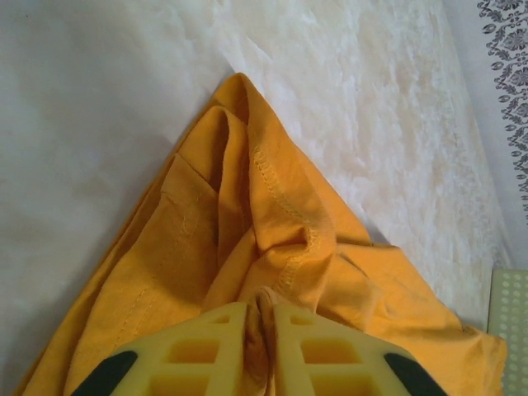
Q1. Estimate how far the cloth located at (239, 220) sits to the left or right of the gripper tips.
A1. 10mm left

